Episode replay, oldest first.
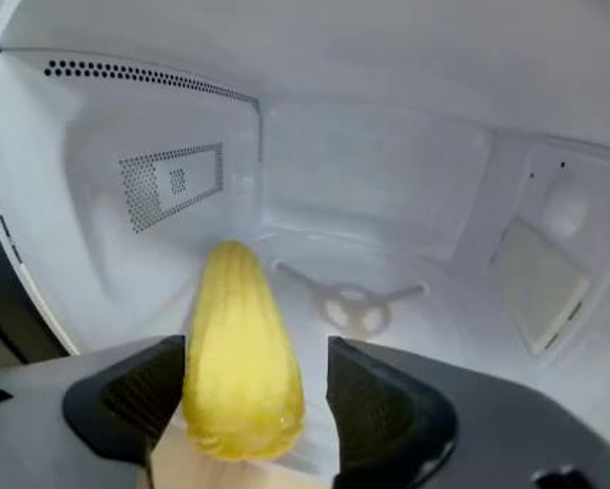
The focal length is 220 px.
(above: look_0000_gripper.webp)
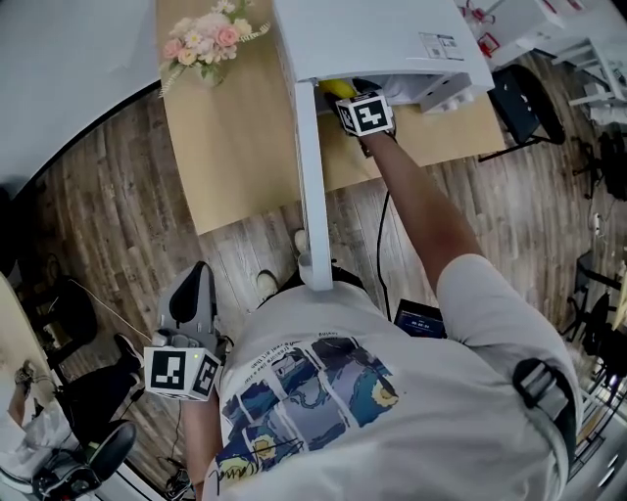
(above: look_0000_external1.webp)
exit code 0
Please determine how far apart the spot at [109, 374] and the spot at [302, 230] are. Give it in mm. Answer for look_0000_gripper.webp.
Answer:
288 mm
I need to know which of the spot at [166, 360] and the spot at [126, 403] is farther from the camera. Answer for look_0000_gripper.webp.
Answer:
The spot at [166, 360]
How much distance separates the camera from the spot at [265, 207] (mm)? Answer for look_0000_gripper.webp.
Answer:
311 mm
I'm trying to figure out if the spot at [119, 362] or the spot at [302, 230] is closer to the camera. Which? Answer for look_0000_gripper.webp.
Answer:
The spot at [119, 362]
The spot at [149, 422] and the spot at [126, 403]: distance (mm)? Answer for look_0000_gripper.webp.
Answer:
17 mm
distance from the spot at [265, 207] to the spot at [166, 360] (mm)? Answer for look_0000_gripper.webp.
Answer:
265 mm
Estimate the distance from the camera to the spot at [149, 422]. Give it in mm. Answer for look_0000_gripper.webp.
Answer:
50 mm
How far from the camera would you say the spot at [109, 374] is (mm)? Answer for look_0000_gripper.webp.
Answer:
41 mm
